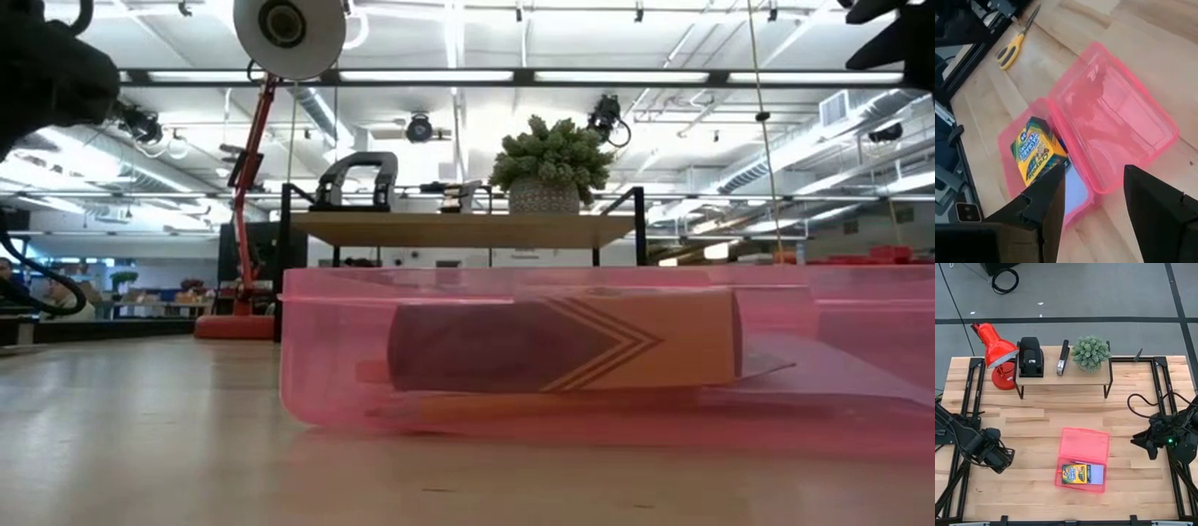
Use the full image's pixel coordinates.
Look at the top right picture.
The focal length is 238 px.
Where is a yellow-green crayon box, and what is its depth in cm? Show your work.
Position in the image: (1037, 149)
Endpoints: (1015, 161), (1054, 135)
Size in the image = √((1054 - 1015)² + (161 - 135)²) = 47 px
Physical size ≈ 7.8 cm
Distance = focal length · physical size / size in the image = 238 · 7.8 / 47 = 39.5 cm
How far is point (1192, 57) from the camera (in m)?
0.319
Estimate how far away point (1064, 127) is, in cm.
36.0
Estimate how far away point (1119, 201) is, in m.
0.301
